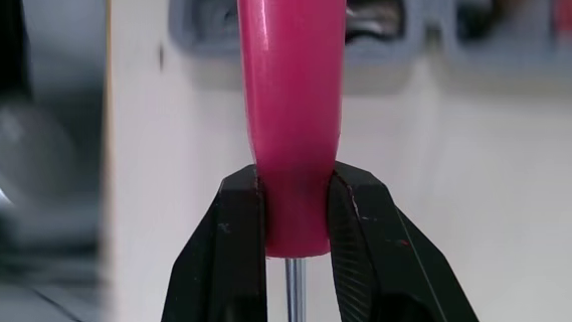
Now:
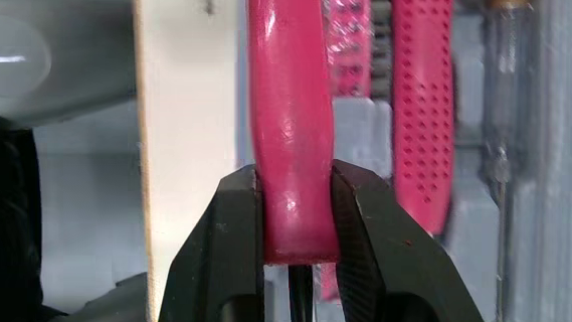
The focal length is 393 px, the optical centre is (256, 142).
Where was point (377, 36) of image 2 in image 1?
out of view
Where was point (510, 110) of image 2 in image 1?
out of view
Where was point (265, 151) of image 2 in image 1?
moved
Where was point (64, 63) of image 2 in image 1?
out of view
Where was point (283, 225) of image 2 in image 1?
moved
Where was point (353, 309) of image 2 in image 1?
on the gripper
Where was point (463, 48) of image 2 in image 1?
out of view
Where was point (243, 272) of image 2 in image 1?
on the gripper
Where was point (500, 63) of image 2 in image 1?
out of view
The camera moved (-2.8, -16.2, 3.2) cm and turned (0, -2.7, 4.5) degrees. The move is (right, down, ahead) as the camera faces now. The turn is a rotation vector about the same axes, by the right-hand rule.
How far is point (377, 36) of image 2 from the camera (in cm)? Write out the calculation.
In image 1: out of view, so can't triangulate
Depth ≈ 15.1 cm
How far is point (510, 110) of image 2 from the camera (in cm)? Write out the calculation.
In image 1: out of view, so can't triangulate
Depth ≈ 14.3 cm
